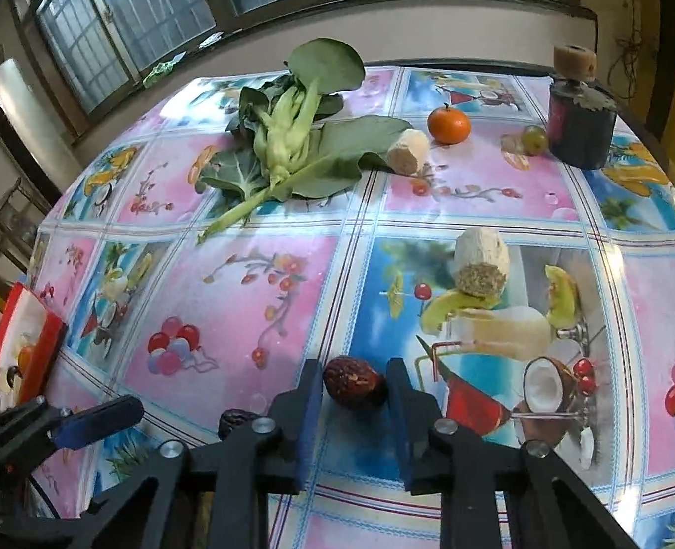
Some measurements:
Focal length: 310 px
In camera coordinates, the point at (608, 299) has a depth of 0.101 m.
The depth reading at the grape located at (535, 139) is 0.165 m.
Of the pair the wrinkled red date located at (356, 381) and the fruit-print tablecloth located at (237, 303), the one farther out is the fruit-print tablecloth.
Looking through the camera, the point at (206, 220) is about 0.219 m away.
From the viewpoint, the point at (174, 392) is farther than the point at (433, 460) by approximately 0.072 m.
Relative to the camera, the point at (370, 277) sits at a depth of 0.146 m.
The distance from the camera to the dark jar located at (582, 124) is 0.133 m.
